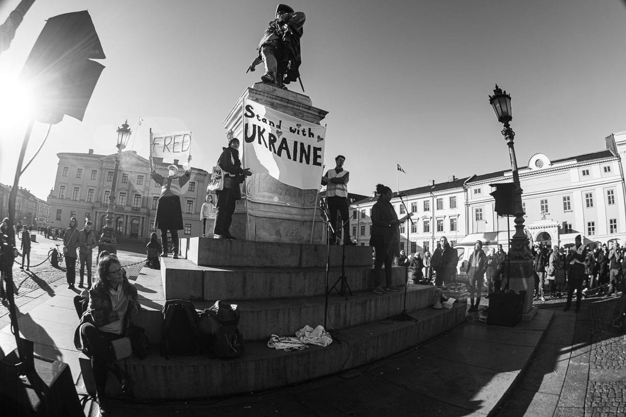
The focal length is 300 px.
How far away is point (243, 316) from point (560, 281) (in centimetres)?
1358

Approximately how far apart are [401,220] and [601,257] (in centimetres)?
1392

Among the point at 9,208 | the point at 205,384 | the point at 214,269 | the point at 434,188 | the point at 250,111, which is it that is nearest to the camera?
the point at 9,208

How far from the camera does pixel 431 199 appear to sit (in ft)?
180

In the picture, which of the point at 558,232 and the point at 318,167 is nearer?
the point at 318,167

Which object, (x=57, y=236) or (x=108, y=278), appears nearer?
(x=108, y=278)

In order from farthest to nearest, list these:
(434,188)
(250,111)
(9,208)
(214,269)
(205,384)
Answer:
(434,188) > (250,111) > (214,269) > (205,384) > (9,208)

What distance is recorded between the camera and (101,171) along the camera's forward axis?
63875 mm

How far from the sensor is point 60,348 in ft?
13.0

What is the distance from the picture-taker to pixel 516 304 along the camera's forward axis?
6559 millimetres

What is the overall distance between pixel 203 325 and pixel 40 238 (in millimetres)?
41225

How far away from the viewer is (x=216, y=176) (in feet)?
19.3

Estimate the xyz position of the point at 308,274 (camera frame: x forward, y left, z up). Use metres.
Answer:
(4.93, 0.07, -1.07)

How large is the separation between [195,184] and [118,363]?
66387 millimetres

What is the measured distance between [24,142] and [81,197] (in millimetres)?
76722

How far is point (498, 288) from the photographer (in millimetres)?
7906

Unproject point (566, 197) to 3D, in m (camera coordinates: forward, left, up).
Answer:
(40.88, -34.16, 1.48)

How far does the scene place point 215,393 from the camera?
317 centimetres

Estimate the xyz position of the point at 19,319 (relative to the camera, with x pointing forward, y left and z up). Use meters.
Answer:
(5.11, 4.94, -1.87)

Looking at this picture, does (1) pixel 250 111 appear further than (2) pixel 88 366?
Yes

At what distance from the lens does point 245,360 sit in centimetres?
328

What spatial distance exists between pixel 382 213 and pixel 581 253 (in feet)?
20.8

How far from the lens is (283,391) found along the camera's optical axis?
340 cm
